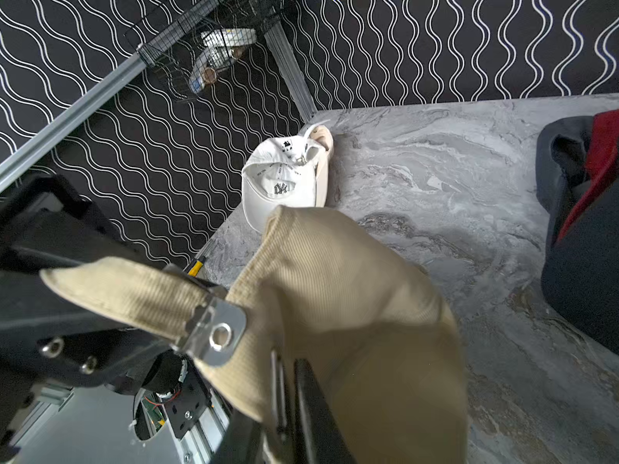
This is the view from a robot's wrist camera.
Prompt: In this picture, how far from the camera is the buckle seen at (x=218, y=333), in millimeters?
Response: ~80 mm

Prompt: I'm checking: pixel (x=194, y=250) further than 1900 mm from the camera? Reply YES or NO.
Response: NO

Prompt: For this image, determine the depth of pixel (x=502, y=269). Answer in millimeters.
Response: ~371 mm

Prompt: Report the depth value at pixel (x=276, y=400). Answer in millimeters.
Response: ~72 mm

